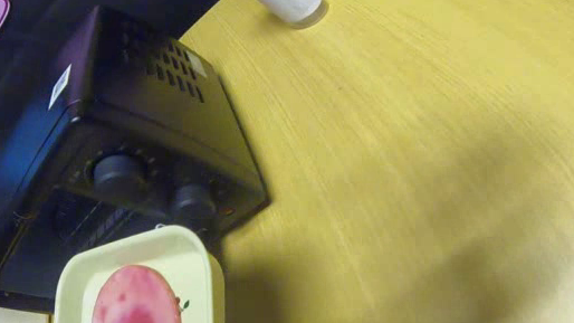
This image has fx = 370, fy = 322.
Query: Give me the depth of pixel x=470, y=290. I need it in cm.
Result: 19.1 centimetres.
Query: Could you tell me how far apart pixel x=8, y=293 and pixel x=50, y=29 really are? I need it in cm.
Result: 57.1 centimetres.
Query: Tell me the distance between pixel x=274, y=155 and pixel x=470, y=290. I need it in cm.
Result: 23.4 centimetres.
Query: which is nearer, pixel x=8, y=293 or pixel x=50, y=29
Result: Pixel x=8, y=293.
